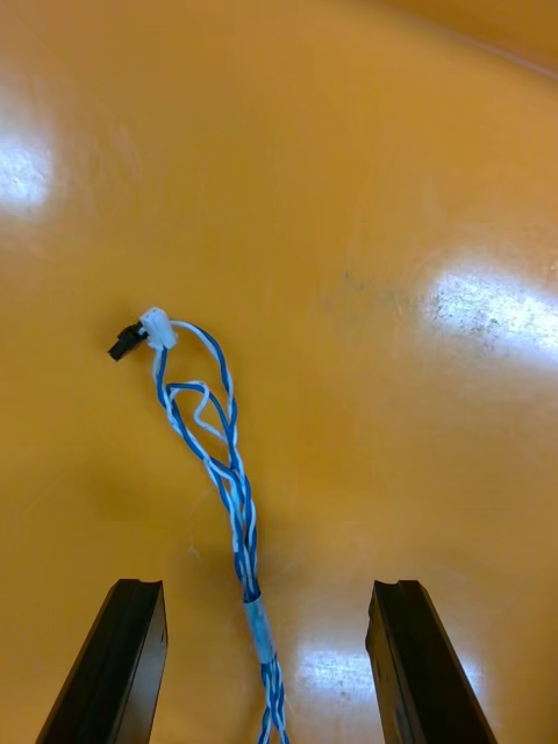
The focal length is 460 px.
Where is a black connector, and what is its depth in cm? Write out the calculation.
Position in the image: (128, 340)
Opposite edges: (109, 354), (143, 327)
Size in the image = √((143 − 109)² + (354 − 327)²) = 43 px
Actual size ≈ 1.0 cm
Distance = focal length × actual size / size in the image = 460 × 1.0 / 43 = 10.7 cm
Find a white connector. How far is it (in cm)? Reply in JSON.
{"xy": [159, 331], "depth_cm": 10.0}
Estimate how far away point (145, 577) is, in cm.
12.3
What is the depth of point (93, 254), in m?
0.107
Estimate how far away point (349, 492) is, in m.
0.124
